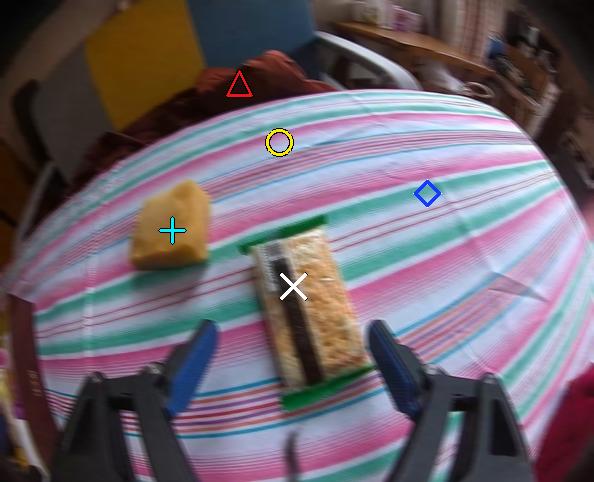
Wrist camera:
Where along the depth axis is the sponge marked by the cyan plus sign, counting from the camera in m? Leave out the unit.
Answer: 0.146
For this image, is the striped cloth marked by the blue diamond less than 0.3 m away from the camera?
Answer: yep
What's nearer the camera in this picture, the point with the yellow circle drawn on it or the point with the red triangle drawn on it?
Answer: point with the yellow circle drawn on it
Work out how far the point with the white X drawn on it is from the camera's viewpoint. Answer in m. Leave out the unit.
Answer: 0.135
